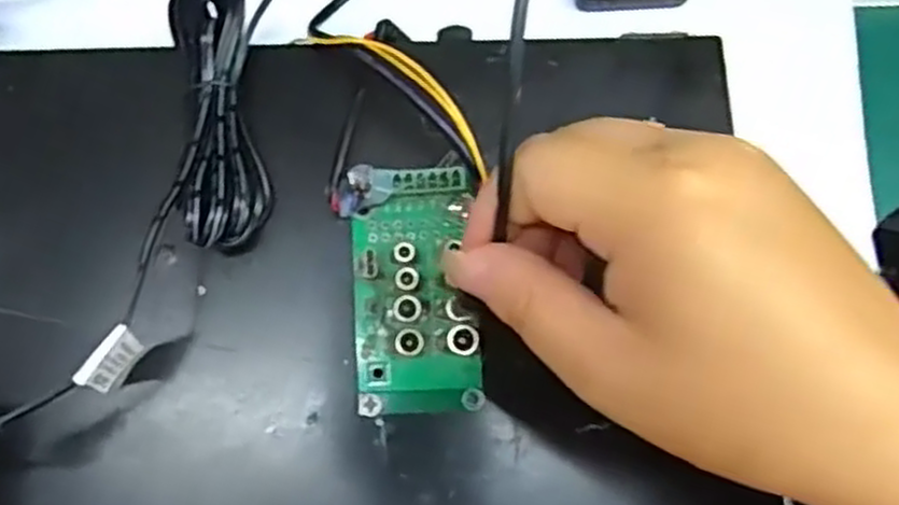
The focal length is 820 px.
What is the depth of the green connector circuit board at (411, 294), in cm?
25.9
